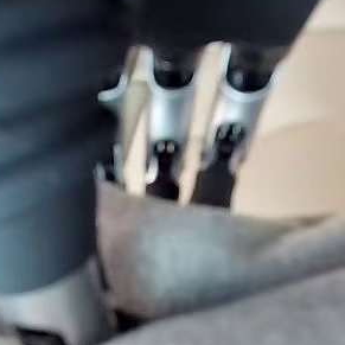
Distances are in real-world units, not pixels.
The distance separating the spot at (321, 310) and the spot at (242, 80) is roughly 8.1 cm.
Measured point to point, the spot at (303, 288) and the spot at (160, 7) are 5.8 cm apart.
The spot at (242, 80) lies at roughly 12.8 cm from the camera.
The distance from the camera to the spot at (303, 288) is 7.3 cm.
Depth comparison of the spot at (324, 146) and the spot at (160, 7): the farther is the spot at (324, 146).
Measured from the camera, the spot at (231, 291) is 7.6 cm away.
